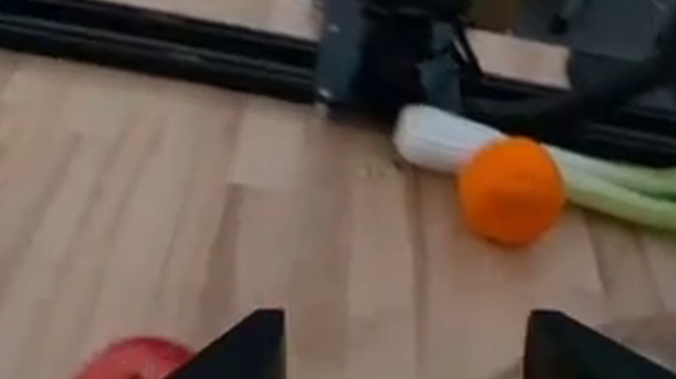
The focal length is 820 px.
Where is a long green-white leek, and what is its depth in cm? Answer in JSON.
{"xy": [616, 184], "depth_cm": 64.1}
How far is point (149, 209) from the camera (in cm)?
56.7
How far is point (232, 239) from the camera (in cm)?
56.1
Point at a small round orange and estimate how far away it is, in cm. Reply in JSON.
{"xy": [511, 192], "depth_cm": 57.4}
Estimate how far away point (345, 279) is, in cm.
55.3
